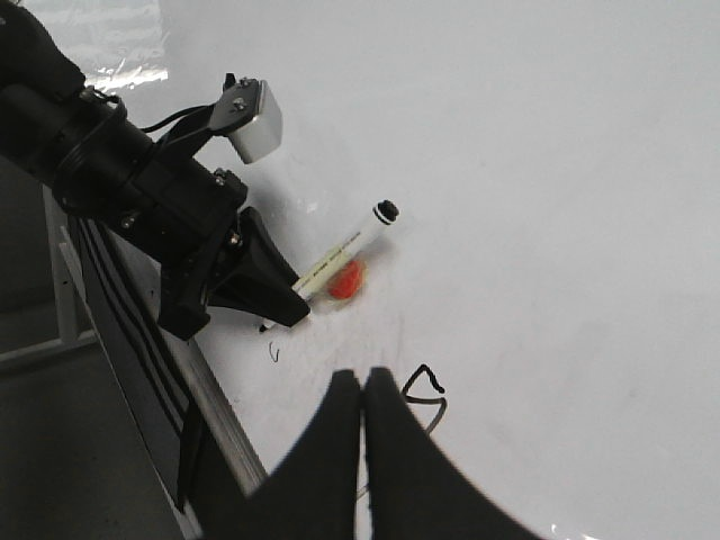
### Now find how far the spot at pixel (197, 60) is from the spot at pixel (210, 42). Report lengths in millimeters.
22

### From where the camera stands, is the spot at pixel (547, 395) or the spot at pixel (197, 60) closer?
spot at pixel (547, 395)

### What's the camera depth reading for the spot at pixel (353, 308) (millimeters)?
379

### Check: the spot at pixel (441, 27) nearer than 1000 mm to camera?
yes

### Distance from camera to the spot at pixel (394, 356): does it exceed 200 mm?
yes

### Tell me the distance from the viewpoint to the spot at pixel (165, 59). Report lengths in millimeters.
553

